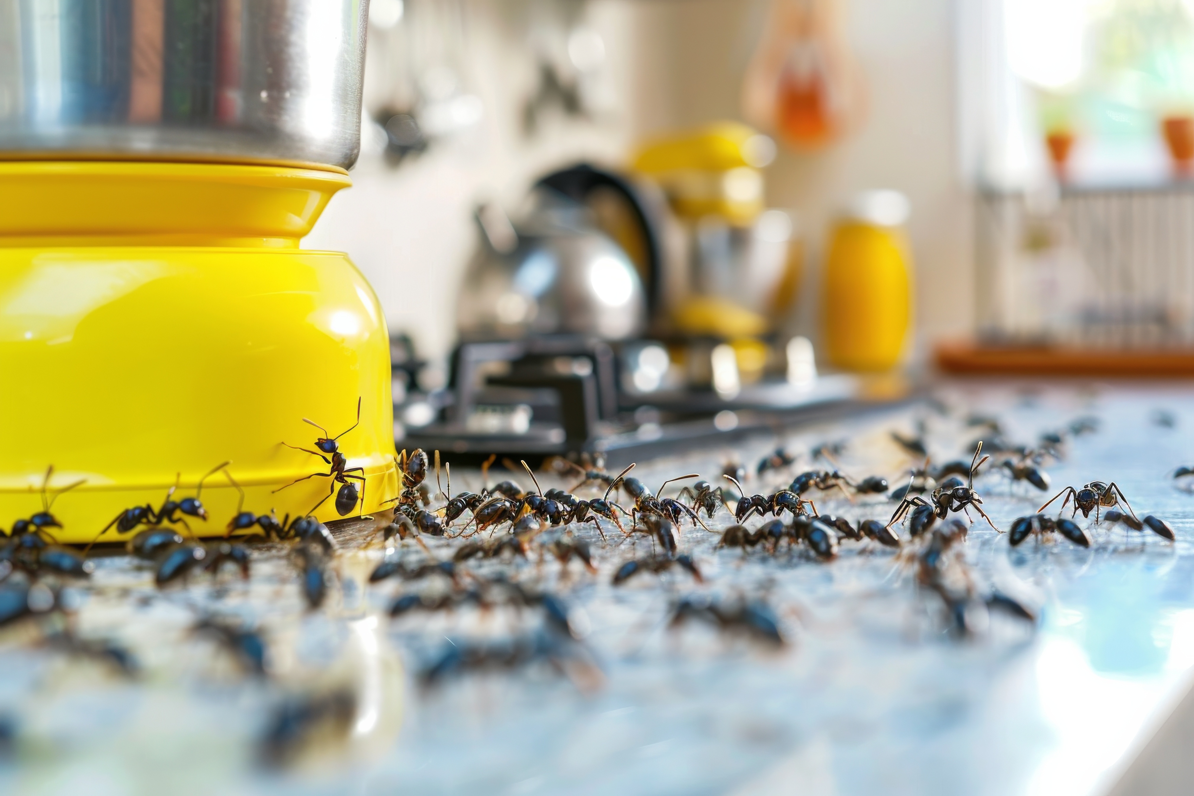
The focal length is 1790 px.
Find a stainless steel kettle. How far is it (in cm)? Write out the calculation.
Pixel: (563, 265)
Opposite edges: (457, 308), (653, 224)
Size in pixels = √((653 - 457)² + (308 - 224)²) = 213 px
Actual size ≈ 19.5 cm
Depth = focal length · actual size / size in pixels = 1790 · 19.5 / 213 = 163.9 cm
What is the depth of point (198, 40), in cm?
99.4
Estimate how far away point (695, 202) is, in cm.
198.7
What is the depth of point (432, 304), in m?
1.859
